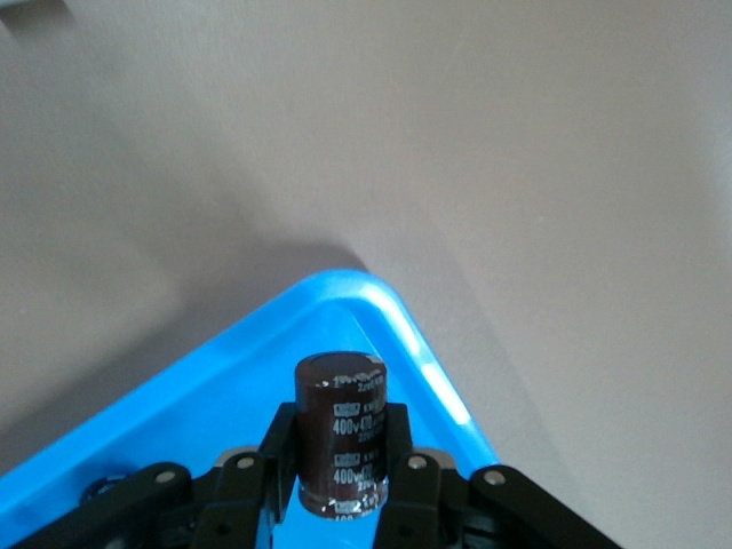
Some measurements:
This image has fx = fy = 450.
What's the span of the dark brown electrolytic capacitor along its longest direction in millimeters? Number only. 50
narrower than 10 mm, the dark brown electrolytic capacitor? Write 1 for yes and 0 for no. 0
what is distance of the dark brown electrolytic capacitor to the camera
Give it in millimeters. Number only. 128
